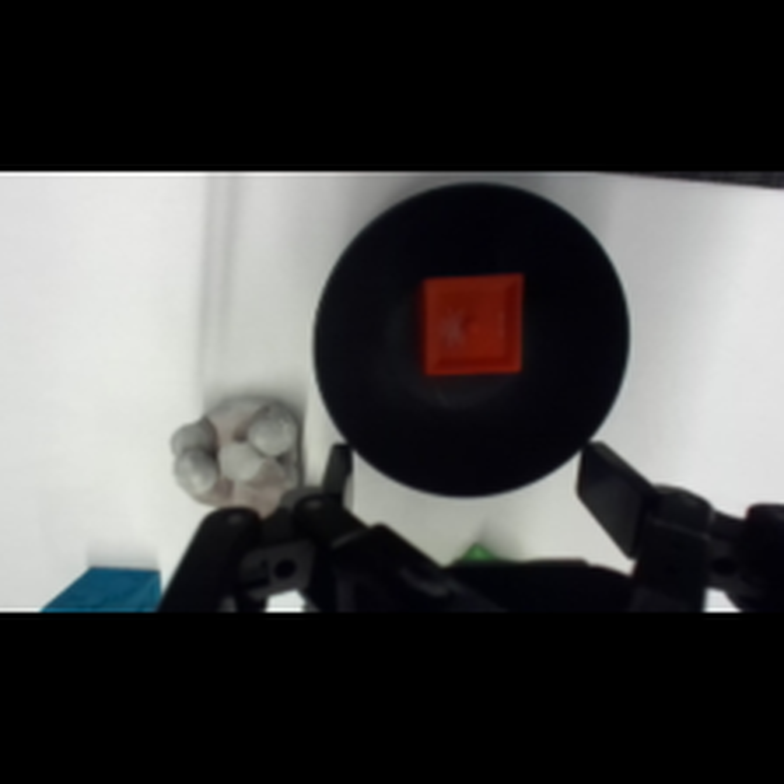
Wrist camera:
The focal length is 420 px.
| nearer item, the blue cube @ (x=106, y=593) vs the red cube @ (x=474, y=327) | The red cube |
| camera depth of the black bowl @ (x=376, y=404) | 27.9 cm |
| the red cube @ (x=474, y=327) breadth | 5.9 cm |
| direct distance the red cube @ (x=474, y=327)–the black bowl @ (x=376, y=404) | 8.0 cm |
